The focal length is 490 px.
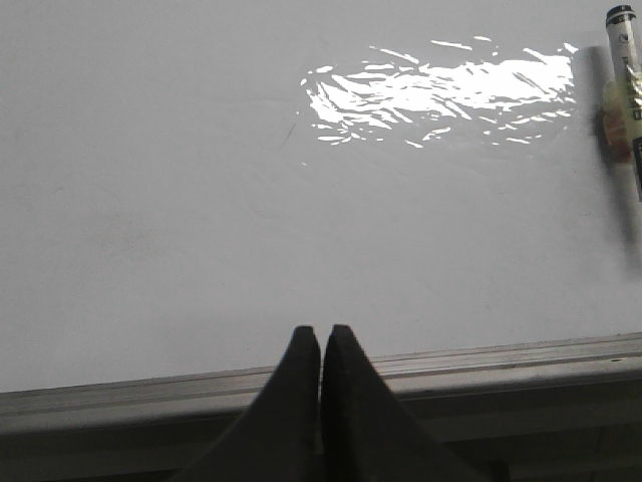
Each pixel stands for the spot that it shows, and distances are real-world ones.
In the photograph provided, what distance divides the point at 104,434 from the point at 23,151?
6.00 inches

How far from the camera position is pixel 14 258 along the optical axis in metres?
0.25

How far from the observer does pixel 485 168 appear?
278mm

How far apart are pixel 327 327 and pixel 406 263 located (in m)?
0.05

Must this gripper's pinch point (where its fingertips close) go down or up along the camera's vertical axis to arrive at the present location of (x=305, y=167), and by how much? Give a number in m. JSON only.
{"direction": "up", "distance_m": 0.063}

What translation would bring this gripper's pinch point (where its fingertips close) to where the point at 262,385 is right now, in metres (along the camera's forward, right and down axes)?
(0.127, -0.029, 0.047)

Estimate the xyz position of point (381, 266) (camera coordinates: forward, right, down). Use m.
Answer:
(0.262, 0.032, 0.024)

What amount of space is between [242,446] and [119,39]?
0.917 feet

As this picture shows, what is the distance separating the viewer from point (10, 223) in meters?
0.26

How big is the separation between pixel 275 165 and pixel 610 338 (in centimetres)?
19.7

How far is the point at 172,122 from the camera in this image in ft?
0.91

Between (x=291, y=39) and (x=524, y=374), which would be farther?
(x=291, y=39)

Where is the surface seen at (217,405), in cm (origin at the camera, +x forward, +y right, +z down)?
(24.1, -5.1, 8.9)

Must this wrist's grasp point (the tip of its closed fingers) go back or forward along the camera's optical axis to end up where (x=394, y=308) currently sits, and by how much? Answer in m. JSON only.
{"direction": "forward", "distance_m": 0.141}

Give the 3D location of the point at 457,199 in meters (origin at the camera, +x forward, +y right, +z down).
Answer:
(0.273, 0.075, -0.012)

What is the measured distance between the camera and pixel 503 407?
0.25 m

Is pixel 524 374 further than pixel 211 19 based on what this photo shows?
No

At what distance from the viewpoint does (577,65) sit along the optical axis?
0.975 feet

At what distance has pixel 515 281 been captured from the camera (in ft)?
0.86

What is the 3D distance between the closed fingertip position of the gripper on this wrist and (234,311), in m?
0.14

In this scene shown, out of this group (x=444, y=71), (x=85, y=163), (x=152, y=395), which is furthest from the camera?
(x=444, y=71)

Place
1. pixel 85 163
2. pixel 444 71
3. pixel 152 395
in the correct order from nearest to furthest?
pixel 152 395 → pixel 85 163 → pixel 444 71

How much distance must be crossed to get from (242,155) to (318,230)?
0.06 meters

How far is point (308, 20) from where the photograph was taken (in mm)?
299

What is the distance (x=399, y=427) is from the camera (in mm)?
74

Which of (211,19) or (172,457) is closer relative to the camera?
(172,457)

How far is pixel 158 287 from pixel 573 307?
0.704 feet
